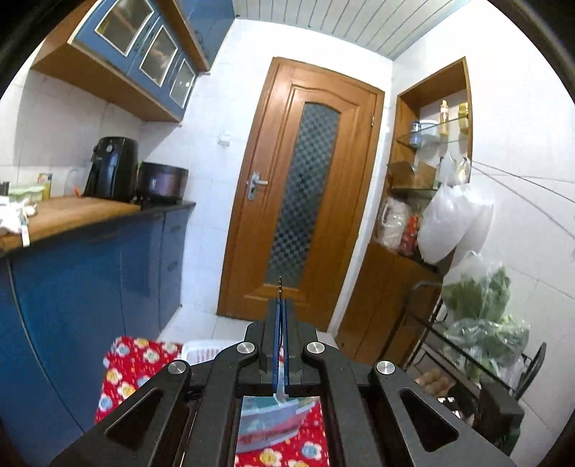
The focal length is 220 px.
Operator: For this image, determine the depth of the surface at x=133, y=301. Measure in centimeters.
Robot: roughly 78.7 cm
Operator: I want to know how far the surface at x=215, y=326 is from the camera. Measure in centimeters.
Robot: roughly 145.0 cm
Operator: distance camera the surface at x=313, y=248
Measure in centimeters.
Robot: roughly 152.3 cm
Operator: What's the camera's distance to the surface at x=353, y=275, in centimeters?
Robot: roughly 156.9 cm
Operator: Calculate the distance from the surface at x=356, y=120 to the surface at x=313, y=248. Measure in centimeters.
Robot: roughly 97.4 cm
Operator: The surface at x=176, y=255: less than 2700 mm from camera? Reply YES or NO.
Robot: YES
